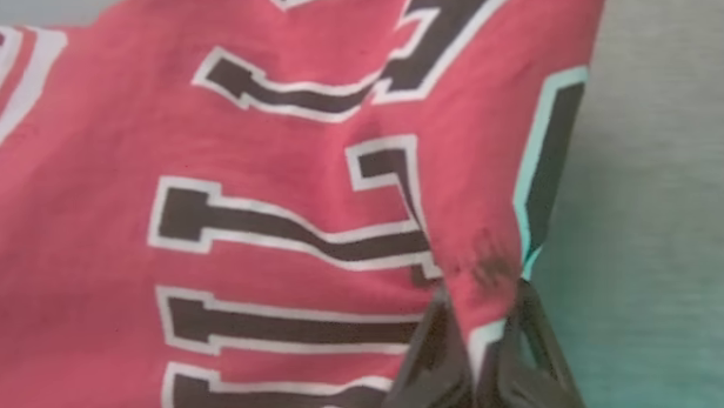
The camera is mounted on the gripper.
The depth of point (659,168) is 126 mm.
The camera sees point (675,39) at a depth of 152 mm.
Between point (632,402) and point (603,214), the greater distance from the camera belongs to point (603,214).
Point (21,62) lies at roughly 181 mm from the camera.
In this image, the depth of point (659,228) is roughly 116 mm.
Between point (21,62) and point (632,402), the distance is 180 mm.
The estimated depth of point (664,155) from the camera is 127 mm.
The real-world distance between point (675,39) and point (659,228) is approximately 67 mm.
